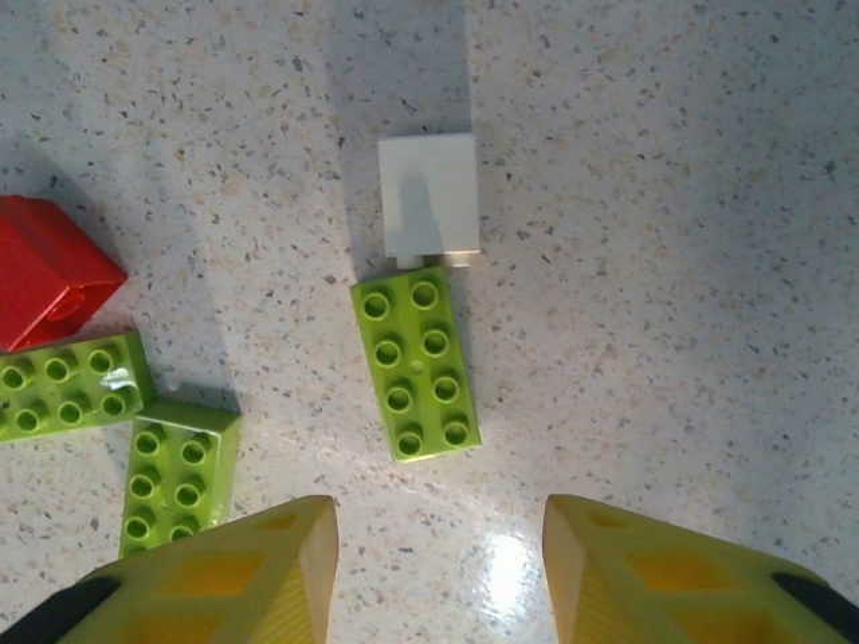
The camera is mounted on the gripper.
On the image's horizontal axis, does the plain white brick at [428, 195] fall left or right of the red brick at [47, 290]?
Right.

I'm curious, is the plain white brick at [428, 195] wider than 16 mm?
Yes.

